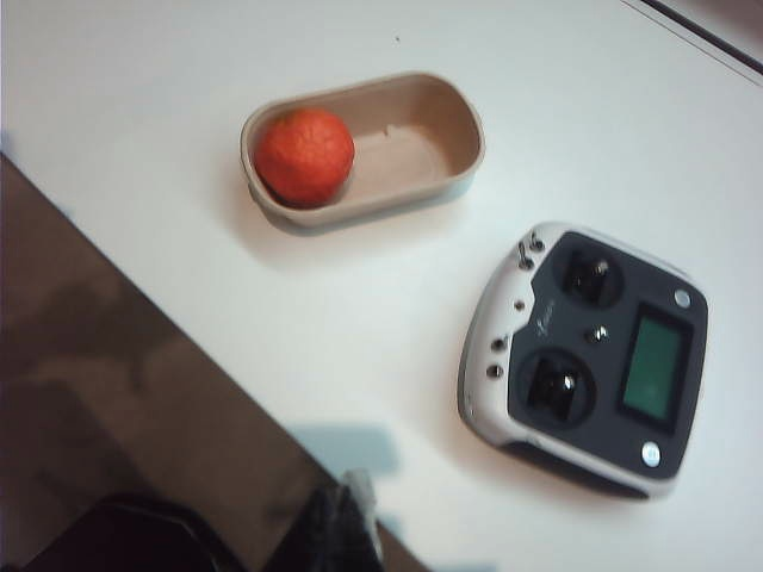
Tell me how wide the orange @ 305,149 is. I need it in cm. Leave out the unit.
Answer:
6.8
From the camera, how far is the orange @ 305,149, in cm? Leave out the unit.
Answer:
39.6
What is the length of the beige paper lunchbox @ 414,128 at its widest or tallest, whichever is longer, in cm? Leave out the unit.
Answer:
18.9
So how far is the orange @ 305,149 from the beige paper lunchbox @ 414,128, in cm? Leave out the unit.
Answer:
13.2
